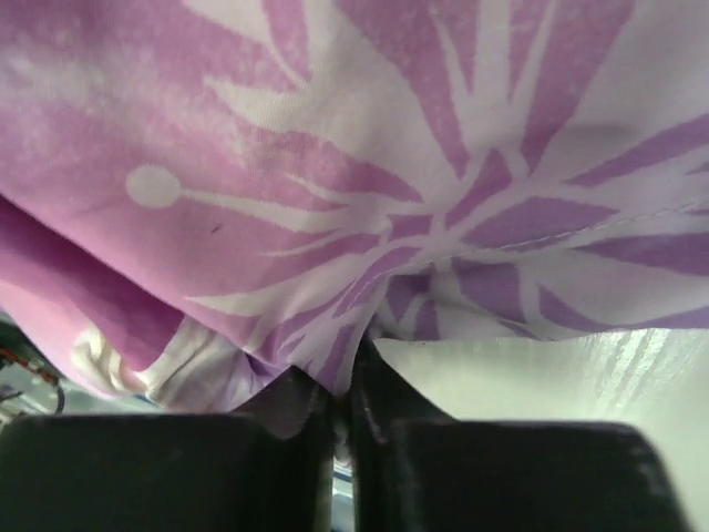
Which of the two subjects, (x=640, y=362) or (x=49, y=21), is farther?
(x=640, y=362)

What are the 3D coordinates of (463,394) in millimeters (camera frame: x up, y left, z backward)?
(-42, -37, -145)

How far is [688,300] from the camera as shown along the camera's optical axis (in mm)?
87

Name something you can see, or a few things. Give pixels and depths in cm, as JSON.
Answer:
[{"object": "placemat", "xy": [332, 167], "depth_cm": 8.1}]

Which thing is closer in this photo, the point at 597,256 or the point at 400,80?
the point at 400,80

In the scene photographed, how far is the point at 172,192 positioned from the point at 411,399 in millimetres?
65

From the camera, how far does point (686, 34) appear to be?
0.060 meters

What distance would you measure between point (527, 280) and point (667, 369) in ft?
0.129

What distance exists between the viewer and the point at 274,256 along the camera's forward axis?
9.6 cm

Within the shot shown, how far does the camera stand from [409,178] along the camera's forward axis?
3.31 inches

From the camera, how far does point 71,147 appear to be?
0.087 m

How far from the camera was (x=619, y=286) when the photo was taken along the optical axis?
0.092 meters

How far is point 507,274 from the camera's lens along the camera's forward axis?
101 millimetres

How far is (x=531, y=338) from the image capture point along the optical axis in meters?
0.112

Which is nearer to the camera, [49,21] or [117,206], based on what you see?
[49,21]

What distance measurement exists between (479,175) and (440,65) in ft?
0.075

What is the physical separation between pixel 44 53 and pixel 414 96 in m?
0.066

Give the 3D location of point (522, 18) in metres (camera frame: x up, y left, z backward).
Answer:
(0.036, -0.024, -0.062)
